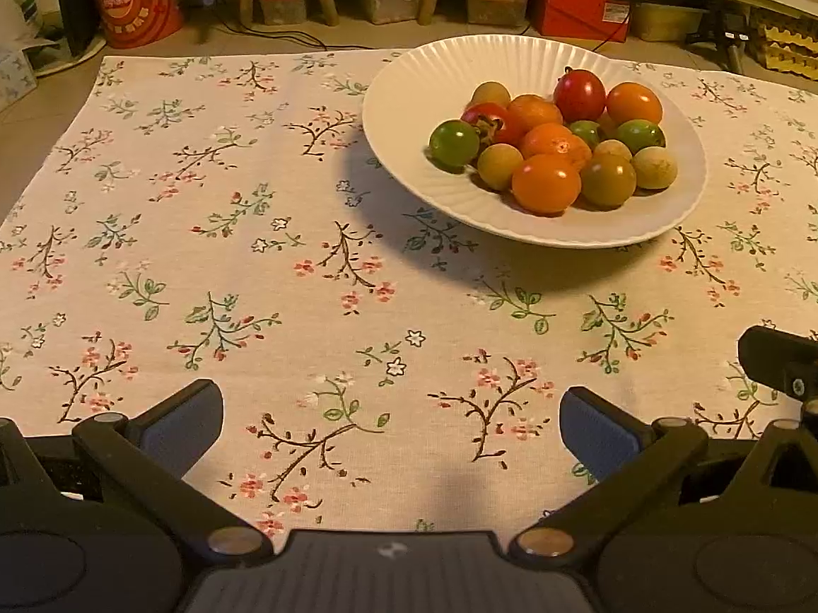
If I nudge the green tomato seen at (456,138) closer to the green fruit seen at (585,129), which way does it travel in the photo, left or right?
Right

Suppose something hits the green tomato seen at (456,138) on the side next to the green fruit seen at (585,129). Does the green tomato seen at (456,138) move right or left in the image?
Left

Would taping a card over the left half of the image leave the orange tomato seen at (546,183) mostly uncovered?
Yes

